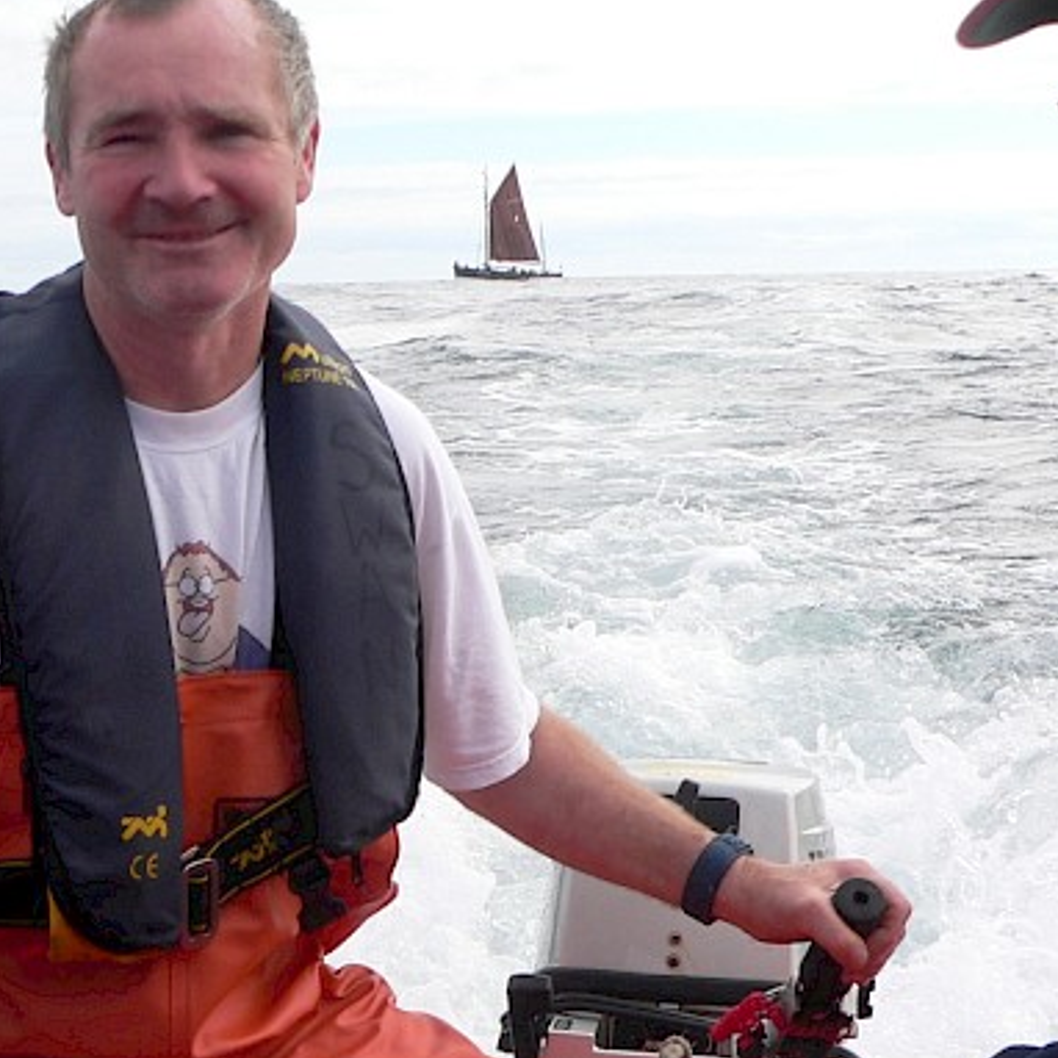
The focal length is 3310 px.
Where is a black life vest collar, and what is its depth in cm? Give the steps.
Position in the image: (126, 616)
Edge pixels: (76, 267), (181, 937)
Apparent size = √((181 − 76)² + (937 − 267)²) = 678 px
Real size ≈ 42.6 cm
Distance = focal length × real size ÷ apparent size = 3310 × 42.6 ÷ 678 = 208.0 cm
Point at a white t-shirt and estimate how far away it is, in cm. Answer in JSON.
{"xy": [200, 583], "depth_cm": 212.4}
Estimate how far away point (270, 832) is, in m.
2.113
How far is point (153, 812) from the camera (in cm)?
203.0
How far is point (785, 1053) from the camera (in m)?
2.184
